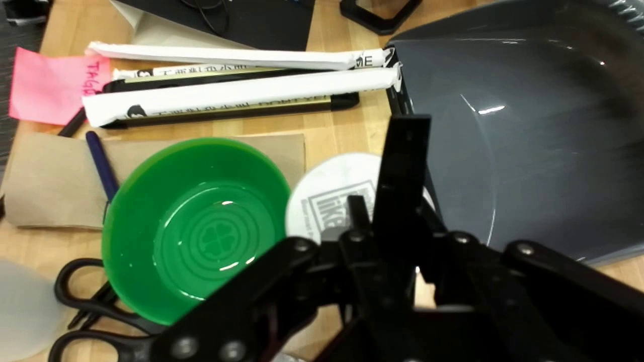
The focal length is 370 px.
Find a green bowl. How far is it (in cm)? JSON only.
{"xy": [217, 236], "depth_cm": 27.0}
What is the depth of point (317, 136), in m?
0.317
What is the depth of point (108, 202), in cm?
28.6
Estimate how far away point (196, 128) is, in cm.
32.1
